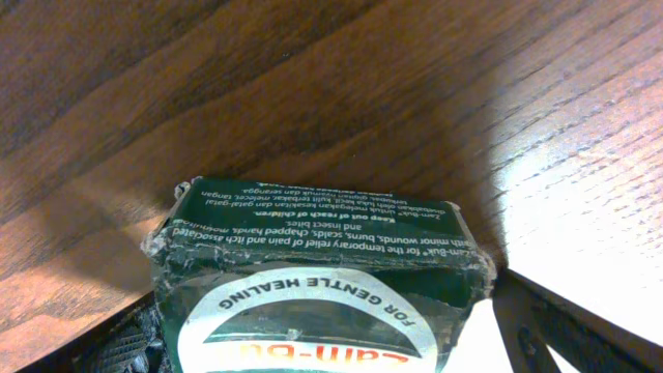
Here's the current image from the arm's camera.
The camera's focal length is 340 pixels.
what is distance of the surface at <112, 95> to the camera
6.9 cm
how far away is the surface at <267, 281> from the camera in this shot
6.2 cm
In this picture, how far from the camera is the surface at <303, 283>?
6.2 cm
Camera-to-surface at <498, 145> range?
7.5 cm
